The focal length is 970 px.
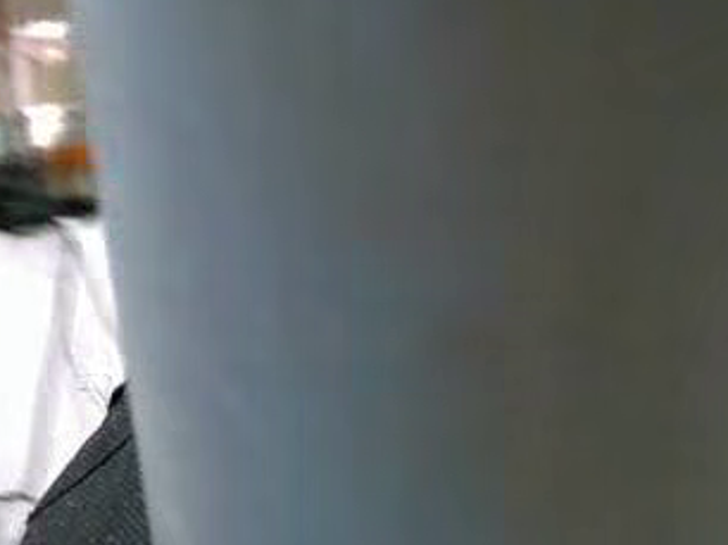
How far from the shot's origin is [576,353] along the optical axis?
4.9 cm

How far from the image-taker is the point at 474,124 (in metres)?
0.04

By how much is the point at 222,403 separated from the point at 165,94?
19 mm

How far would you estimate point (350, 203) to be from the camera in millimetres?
49

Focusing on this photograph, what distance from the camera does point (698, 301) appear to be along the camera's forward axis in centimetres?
4.8

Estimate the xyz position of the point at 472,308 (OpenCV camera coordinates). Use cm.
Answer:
(0.6, 0.2, 4.9)

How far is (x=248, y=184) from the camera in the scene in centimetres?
5.2

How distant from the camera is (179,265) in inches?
2.25

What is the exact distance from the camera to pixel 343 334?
0.05m

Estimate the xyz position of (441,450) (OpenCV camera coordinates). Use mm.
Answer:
(4, 10, 53)

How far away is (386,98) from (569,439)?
2.0cm

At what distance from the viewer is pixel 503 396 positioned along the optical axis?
51 millimetres

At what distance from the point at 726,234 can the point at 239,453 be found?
3.1cm

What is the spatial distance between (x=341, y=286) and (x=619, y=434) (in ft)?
0.05

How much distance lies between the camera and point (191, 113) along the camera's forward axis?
0.05 m

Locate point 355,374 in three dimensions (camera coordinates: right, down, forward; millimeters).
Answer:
(0, 5, 53)
